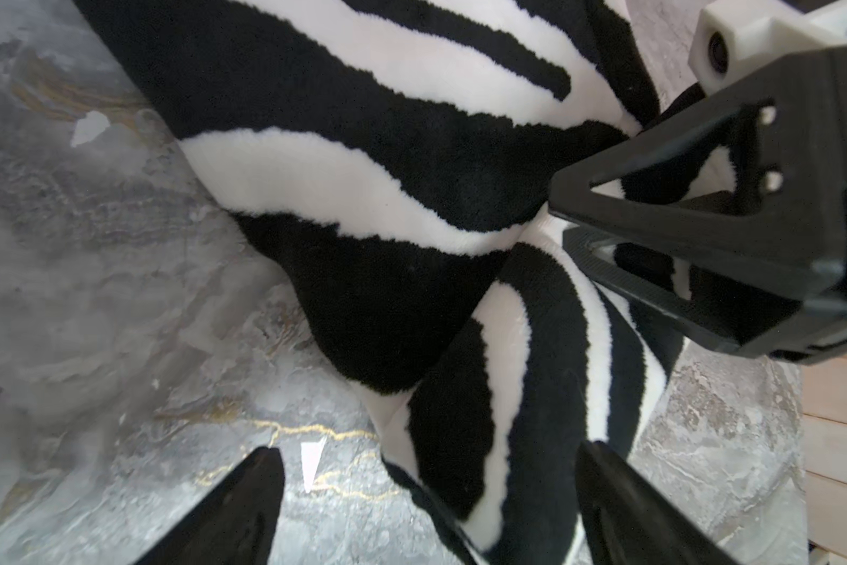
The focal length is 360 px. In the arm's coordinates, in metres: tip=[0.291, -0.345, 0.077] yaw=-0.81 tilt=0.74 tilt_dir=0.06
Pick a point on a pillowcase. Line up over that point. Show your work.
Pillowcase: pixel (370, 173)
Spot straight below the gripper: (366, 396)
Error right in the picture ≈ -0.001 m
Error up in the picture ≈ 0.080 m
Picture right, in the arm's axes = (cos(yaw), sin(yaw)) = (cos(-0.81), sin(-0.81)) = (0.689, -0.724)
Picture up, in the arm's axes = (-sin(yaw), cos(yaw)) = (0.724, 0.689)
Move = error right × picture right + error up × picture up = -0.001 × (0.689, -0.724) + 0.080 × (0.724, 0.689) = (0.057, 0.056) m
Goal = tip + move = (0.291, -0.345) + (0.057, 0.056) = (0.348, -0.289) m
Length of the move = √(0.057² + 0.056²) = 0.080 m
Already lined up (within 0.02 m)? 0.080 ≥ 0.02, so no
